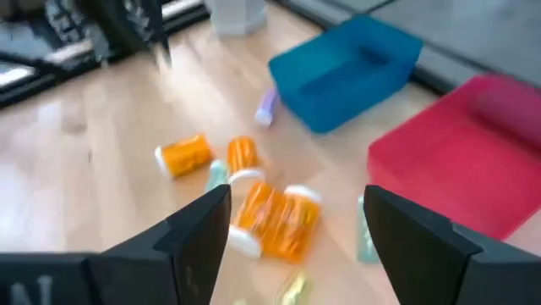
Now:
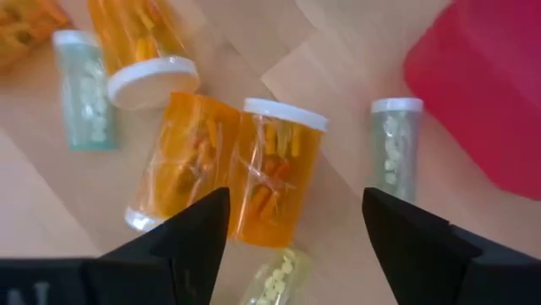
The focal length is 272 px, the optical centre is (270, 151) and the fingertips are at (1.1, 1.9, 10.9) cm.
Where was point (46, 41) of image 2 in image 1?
[205, 166]
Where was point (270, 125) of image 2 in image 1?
[292, 197]
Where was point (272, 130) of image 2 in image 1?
[293, 199]
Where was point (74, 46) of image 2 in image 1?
[217, 169]
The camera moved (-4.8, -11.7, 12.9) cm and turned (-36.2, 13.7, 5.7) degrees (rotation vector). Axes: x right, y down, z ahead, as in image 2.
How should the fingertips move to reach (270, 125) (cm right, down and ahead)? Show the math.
Match in image 1: (292, 197)
Lens distortion: small
With the camera's turn undone = (292, 197) rotated by (36.2, -13.7, -5.7) degrees = (219, 15)
Parallax in y = 15 - 125 = -110 px
Pixels from centre = 15 - 151 = -136 px
Depth = (focal length × move down - pixels from centre × move ahead) / parallax = (272 × (-11.7) - (-136) × 12.9) / (-110) = (-3182.4 - (-1754.4)) / (-110) = -1428 / (-110) = 13.0 cm
Right of the camera = (x - centre x) × depth / focal length = (270 - 270) × 13.0 / 272 = 0.0 cm
Down from the camera = (y - centre y) × depth / focal length = (125 - 151) × 13.0 / 272 = -1.2 cm
Offset = (right, down, depth) - fingertips = (0.0, -1.2, 13.0) - (1.1, 1.9, 10.9) = (-1.1, -3.1, 2.1) cm
Is that point where the fingertips would close? no
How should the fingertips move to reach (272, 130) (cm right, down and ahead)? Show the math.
Match in image 1: (293, 199)
Lens distortion: small
With the camera's turn undone = (293, 199) rotated by (36.2, -13.7, -5.7) degrees = (220, 17)
Parallax in y = 17 - 130 = -113 px
Pixels from centre = 17 - 151 = -134 px
Depth = (focal length × move down - pixels from centre × move ahead) / parallax = (272 × (-11.7) - (-134) × 12.9) / (-113) = (-3182.4 - (-1728.6)) / (-113) = -1453.8 / (-113) = 12.9 cm
Right of the camera = (x - centre x) × depth / focal length = (272 - 270) × 12.9 / 272 = 0.1 cm
Down from the camera = (y - centre y) × depth / focal length = (130 - 151) × 12.9 / 272 = -1.0 cm
Offset = (right, down, depth) - fingertips = (0.1, -1.0, 12.9) - (1.1, 1.9, 10.9) = (-1.0, -2.9, 2.0) cm
Is that point where the fingertips would close? no
